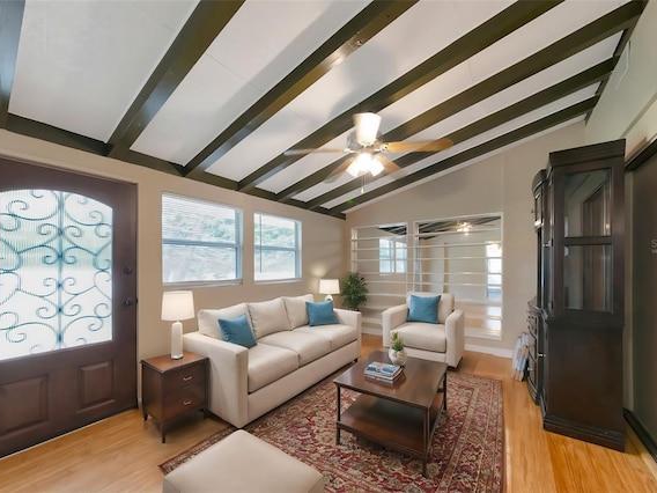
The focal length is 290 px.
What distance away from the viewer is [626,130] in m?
2.54

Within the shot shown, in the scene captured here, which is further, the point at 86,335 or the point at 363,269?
the point at 363,269

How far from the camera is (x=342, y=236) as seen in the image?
596 cm

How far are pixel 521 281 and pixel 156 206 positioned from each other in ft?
15.5

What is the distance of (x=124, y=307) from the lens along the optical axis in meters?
2.71

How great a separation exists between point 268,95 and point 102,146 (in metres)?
1.58

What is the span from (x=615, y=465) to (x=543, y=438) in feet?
1.34

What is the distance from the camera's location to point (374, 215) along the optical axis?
5679mm

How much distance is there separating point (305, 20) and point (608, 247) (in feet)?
8.85

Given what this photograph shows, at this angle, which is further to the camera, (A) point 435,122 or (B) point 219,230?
(B) point 219,230

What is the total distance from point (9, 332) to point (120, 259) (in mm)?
876

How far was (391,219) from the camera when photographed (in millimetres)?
5469

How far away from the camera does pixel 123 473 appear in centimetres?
192

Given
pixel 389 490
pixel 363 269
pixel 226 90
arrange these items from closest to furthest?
pixel 389 490, pixel 226 90, pixel 363 269

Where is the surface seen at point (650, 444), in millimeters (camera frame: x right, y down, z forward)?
(2311, 1424, 2152)

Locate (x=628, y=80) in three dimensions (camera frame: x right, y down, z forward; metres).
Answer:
(2.51, -1.39, 2.51)

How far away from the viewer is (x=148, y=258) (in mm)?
2885

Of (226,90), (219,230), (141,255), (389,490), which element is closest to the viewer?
(389,490)

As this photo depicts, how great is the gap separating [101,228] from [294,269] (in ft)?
9.20

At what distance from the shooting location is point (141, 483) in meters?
1.84

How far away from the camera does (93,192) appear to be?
254cm

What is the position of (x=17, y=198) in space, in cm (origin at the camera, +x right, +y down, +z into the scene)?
(-234, -36, 218)
